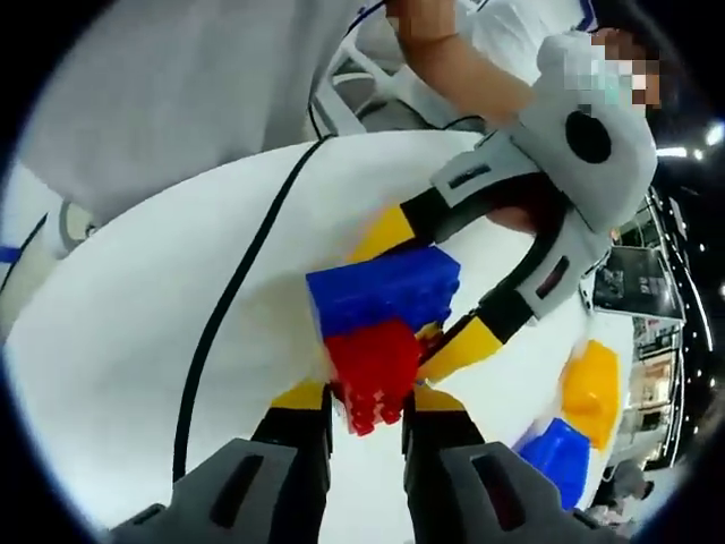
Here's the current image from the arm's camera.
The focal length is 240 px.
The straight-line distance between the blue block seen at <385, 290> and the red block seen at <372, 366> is 0.03 meters.
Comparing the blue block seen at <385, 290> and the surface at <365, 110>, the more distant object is the surface at <365, 110>.
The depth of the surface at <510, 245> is 0.26 meters.
